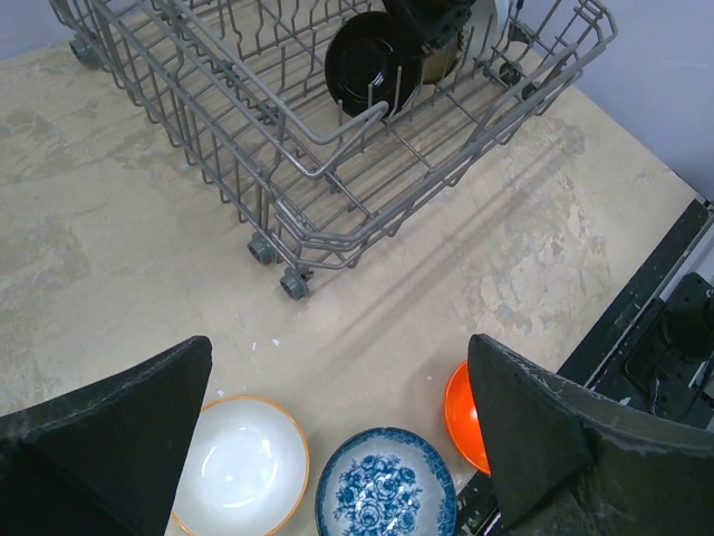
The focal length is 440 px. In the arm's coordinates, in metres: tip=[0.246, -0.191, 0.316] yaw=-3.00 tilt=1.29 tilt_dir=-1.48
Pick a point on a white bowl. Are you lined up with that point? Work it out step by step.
White bowl: pixel (247, 468)
Going straight down, the gripper lands at: (297, 427)
Gap right in the image: about -0.040 m
Gap up in the image: about -0.032 m
Image right, in the arm's axes = (cos(yaw), sin(yaw)) = (cos(-3.00), sin(-3.00)) = (-0.990, -0.141)
Image up, in the arm's axes = (-sin(yaw), cos(yaw)) = (0.141, -0.990)
Move = gap right * image right + gap up * image up = -0.040 * (-0.990, -0.141) + (-0.032) * (0.141, -0.990) = (0.035, 0.037) m
Target = tip + move = (0.246, -0.191) + (0.035, 0.037) = (0.281, -0.154) m
Distance to move = sqrt(0.035^2 + 0.037^2) = 0.051 m
Lined up (within 0.02 m)? 0.051 >= 0.02, so no
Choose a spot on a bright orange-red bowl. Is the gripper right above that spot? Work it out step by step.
Bright orange-red bowl: pixel (460, 410)
Going straight down, the gripper lands at: (297, 427)
Gap right in the image: about 0.160 m
Gap up in the image: about 0.022 m
Image right, in the arm's axes = (cos(yaw), sin(yaw)) = (cos(-3.00), sin(-3.00)) = (-0.990, -0.141)
Image up, in the arm's axes = (-sin(yaw), cos(yaw)) = (0.141, -0.990)
Move = gap right * image right + gap up * image up = 0.160 * (-0.990, -0.141) + 0.022 * (0.141, -0.990) = (-0.155, -0.044) m
Target = tip + move = (0.246, -0.191) + (-0.155, -0.044) = (0.091, -0.235) m
Distance to move = sqrt((-0.155)^2 + (-0.044)^2) = 0.161 m
Lined up (within 0.02 m)? 0.161 >= 0.02, so no
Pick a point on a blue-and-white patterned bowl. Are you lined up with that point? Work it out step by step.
Blue-and-white patterned bowl: pixel (385, 485)
Going straight down, the gripper lands at: (297, 427)
Gap right in the image: about 0.087 m
Gap up in the image: about -0.045 m
Image right, in the arm's axes = (cos(yaw), sin(yaw)) = (cos(-3.00), sin(-3.00)) = (-0.990, -0.141)
Image up, in the arm's axes = (-sin(yaw), cos(yaw)) = (0.141, -0.990)
Move = gap right * image right + gap up * image up = 0.087 * (-0.990, -0.141) + (-0.045) * (0.141, -0.990) = (-0.092, 0.032) m
Target = tip + move = (0.246, -0.191) + (-0.092, 0.032) = (0.154, -0.159) m
Distance to move = sqrt((-0.092)^2 + 0.032^2) = 0.097 m
Lined up (within 0.02 m)? 0.097 >= 0.02, so no
